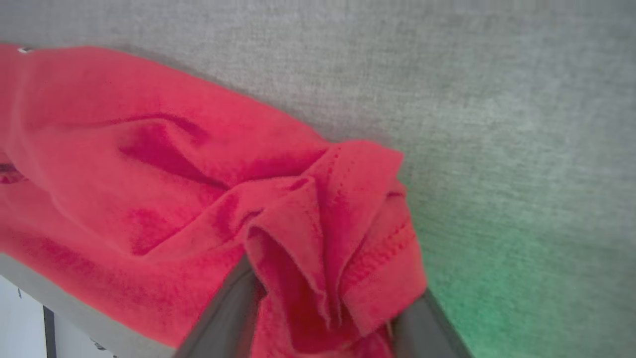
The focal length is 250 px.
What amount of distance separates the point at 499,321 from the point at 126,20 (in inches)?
7.89

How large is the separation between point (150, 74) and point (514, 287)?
0.526 ft

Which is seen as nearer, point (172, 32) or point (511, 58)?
point (511, 58)

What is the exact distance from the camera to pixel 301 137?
0.087 meters

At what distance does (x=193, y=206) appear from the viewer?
10.1 centimetres

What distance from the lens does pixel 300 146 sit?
8.6 cm

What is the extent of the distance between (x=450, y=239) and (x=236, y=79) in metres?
0.099

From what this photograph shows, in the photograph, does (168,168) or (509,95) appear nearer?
(509,95)

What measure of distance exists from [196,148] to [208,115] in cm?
1.4

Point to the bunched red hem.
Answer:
(338,223)

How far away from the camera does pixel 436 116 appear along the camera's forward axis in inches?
3.02

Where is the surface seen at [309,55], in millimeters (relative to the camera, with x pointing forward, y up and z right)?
(86, 44, -3)

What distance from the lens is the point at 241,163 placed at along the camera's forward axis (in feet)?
0.304

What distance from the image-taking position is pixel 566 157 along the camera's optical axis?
0.067 m

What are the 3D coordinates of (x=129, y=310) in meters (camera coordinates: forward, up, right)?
(0.122, -0.068, -0.097)

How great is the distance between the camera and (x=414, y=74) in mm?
77

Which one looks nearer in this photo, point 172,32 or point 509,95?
point 509,95

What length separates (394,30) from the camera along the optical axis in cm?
7.7
